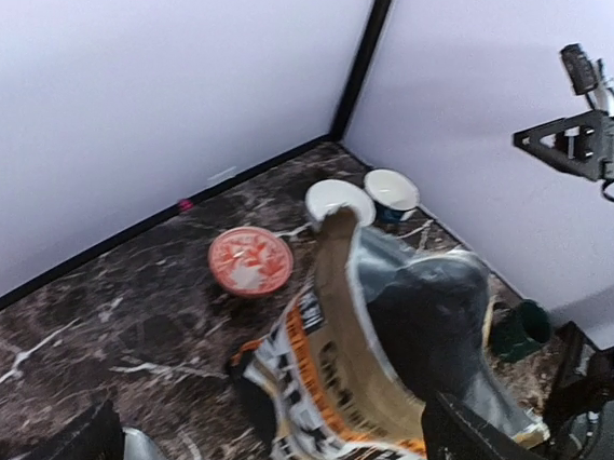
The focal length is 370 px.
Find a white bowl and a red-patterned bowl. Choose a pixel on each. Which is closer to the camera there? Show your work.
White bowl: pixel (329, 195), depth ~ 64.6 cm
Red-patterned bowl: pixel (249, 260), depth ~ 56.4 cm
Compare the depths: 56.4 < 64.6
Answer: red-patterned bowl
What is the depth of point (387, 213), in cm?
64.3
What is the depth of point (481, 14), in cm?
52.3
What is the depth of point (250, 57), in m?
0.546
